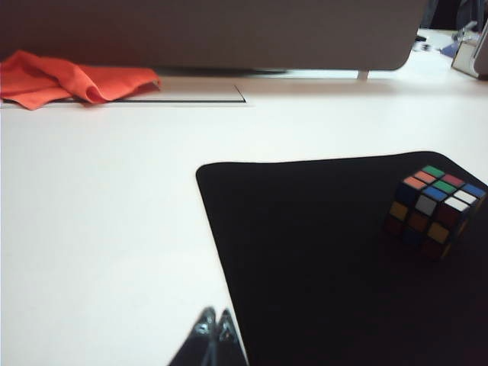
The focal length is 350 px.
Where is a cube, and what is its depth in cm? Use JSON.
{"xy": [435, 203], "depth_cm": 30.3}
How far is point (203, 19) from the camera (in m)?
0.635
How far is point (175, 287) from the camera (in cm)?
27.3
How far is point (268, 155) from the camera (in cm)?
46.6
